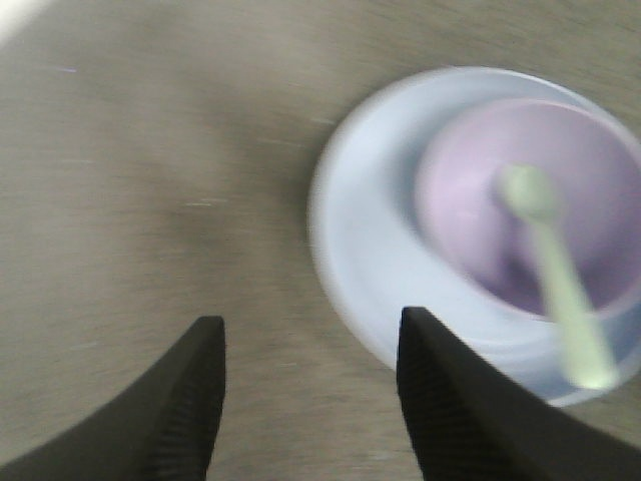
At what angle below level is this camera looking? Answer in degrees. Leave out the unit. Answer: 75
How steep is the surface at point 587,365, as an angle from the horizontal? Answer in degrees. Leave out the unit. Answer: 27
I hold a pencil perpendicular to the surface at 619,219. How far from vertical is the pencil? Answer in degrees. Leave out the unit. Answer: 40
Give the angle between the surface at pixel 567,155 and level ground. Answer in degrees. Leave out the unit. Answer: 18
